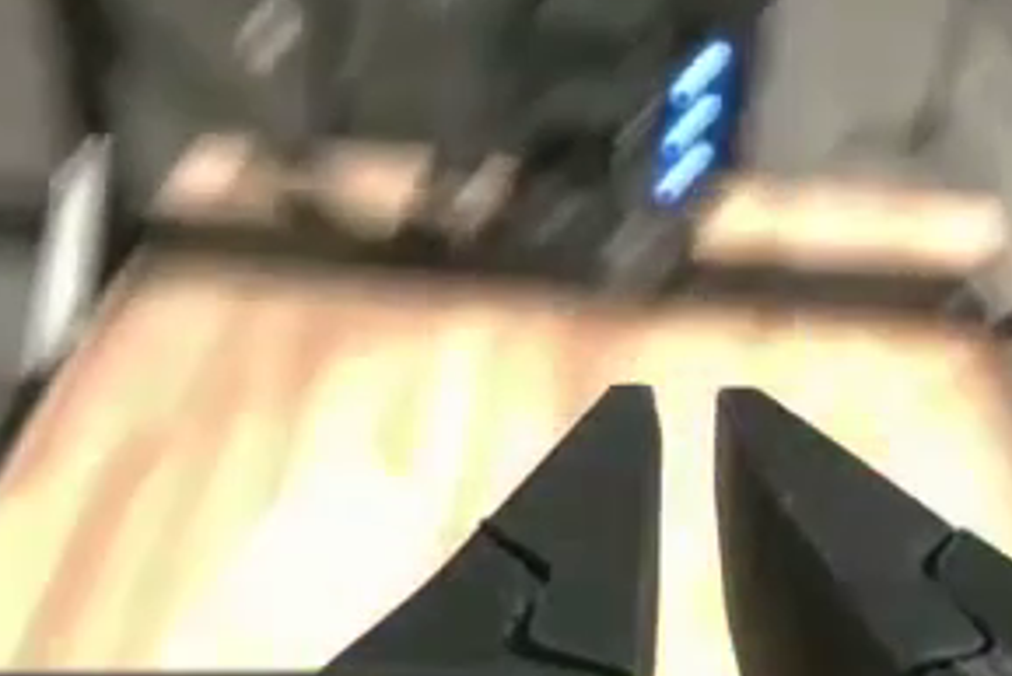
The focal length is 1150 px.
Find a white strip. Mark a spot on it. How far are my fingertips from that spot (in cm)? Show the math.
Where the fingertips would meet: pixel (714, 451), depth ~ 10.9 cm
White strip: pixel (68, 264), depth ~ 85.1 cm
Forward = object depth - fingertip depth = 85.1 - 10.9 = 74.2 cm
Right of the fingertips ~ -41.0 cm
Down from the fingertips ~ -1.3 cm
Distance = sqrt(forward**2 + right**2 + down**2) = sqrt(74.2**2 + (-41.0)**2 + (-1.3)**2) = 84.8 cm
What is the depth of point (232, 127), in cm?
103.0
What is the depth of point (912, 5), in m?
3.402
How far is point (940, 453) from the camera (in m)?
0.843
